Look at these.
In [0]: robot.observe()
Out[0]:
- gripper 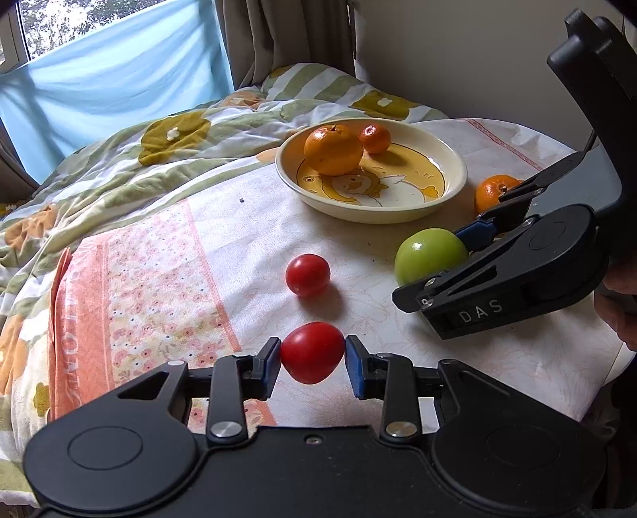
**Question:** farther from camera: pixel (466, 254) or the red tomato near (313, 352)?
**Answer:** Pixel (466, 254)

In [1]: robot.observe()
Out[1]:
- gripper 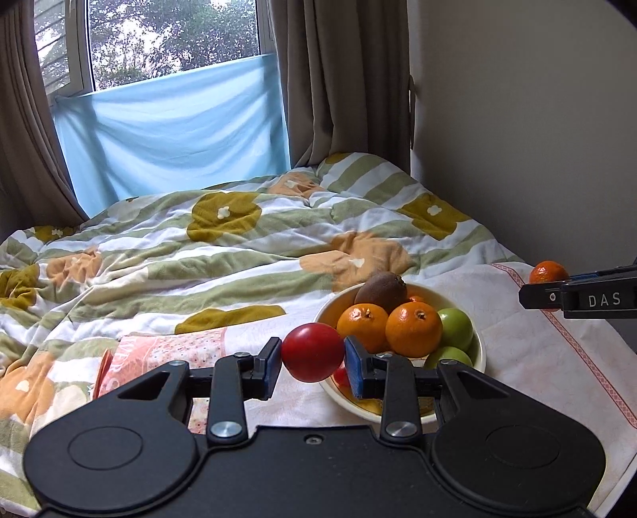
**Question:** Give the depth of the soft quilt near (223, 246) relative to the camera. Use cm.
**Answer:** 85.4 centimeters

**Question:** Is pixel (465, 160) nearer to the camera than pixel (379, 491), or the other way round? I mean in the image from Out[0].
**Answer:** Pixel (379, 491)

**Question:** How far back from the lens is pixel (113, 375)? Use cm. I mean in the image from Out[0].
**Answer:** 18.9 centimeters

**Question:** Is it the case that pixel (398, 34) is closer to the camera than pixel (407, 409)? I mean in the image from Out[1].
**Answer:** No

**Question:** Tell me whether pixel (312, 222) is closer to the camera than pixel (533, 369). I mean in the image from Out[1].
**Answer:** No

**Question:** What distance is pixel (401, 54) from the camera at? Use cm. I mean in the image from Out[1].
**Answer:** 107.4 centimeters

